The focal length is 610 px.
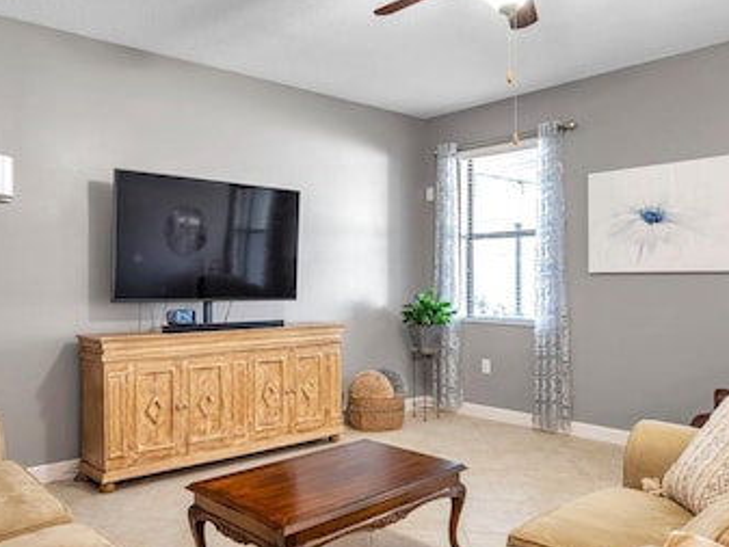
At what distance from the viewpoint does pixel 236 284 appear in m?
4.16

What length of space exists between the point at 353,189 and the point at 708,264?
2.56 meters

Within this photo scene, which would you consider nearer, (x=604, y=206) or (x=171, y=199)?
(x=171, y=199)

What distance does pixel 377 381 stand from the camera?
4.88 m

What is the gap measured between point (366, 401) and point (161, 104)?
8.69ft

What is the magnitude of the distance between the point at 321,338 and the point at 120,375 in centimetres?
149

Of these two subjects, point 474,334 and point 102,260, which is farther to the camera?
point 474,334

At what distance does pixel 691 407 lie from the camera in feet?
13.9

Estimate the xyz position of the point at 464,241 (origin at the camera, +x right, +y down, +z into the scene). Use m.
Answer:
(0.85, -0.28, 5.55)

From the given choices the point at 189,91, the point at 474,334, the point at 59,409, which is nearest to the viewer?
the point at 59,409

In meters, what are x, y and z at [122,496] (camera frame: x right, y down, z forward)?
(-1.33, 1.22, 3.21)

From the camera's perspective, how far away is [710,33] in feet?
12.9

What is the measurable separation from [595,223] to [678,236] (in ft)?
1.79

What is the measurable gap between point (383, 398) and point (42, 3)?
11.5 ft

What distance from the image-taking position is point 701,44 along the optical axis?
4101 millimetres

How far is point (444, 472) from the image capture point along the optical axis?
95.4 inches

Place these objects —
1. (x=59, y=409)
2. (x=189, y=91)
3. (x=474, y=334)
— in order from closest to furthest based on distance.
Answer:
1. (x=59, y=409)
2. (x=189, y=91)
3. (x=474, y=334)

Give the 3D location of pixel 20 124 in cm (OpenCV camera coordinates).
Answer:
(-196, -85, 331)

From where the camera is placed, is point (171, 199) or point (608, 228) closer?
point (171, 199)

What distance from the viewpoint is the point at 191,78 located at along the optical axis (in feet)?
13.4

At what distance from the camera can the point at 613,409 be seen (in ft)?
14.9

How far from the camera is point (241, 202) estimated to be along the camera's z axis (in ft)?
13.6

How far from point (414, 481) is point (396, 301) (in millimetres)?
3279
